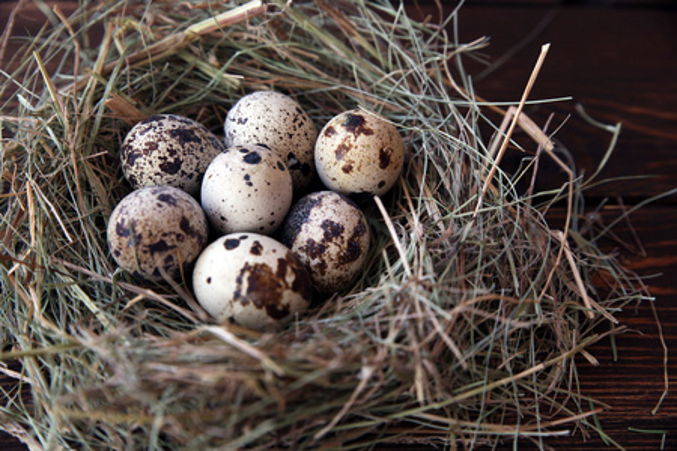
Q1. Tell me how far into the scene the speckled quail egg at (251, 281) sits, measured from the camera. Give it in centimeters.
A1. 24.3 centimeters.

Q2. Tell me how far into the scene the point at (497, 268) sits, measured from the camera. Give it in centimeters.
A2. 25.3 centimeters.

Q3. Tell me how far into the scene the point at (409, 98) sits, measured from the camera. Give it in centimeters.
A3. 30.3 centimeters.

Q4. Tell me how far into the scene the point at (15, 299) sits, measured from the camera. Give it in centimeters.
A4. 24.8 centimeters.

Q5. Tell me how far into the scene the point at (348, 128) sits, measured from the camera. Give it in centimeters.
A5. 27.5 centimeters.

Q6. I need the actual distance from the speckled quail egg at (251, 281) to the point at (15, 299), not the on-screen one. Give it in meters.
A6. 0.063 meters.

